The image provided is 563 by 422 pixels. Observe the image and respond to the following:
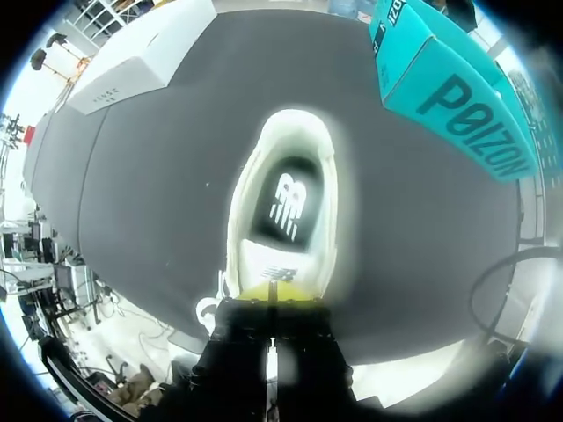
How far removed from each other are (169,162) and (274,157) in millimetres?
178

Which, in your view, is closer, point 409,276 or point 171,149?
point 409,276

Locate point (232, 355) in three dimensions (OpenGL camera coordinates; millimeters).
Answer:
(-17, -56, -56)

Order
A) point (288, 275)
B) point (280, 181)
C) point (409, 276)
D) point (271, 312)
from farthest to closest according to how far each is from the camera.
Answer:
point (409, 276) > point (280, 181) > point (288, 275) > point (271, 312)

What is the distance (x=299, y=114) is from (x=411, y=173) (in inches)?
8.05

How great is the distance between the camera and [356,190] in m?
0.21

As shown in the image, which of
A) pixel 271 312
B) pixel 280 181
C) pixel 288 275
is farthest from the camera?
pixel 280 181

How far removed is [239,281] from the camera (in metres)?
0.12

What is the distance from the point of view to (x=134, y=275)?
23.1cm

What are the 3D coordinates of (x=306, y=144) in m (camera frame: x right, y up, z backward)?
(0.022, 0.050, -0.129)

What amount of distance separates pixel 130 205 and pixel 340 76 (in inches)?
15.54

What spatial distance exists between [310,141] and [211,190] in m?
0.15

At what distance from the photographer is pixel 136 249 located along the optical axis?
23.2 centimetres

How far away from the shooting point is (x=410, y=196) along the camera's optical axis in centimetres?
20.6

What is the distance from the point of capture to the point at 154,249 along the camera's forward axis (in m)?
0.23

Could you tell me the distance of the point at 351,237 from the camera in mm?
211

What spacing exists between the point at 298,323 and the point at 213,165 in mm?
211

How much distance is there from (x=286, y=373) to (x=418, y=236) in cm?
25.0

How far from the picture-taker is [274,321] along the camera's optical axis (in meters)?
0.07

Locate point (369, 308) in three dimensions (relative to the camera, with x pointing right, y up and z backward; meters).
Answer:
(0.125, -0.128, -0.205)

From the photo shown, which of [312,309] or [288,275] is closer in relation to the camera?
[312,309]

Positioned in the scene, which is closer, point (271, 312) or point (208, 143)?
point (271, 312)

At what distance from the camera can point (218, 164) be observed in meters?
0.23
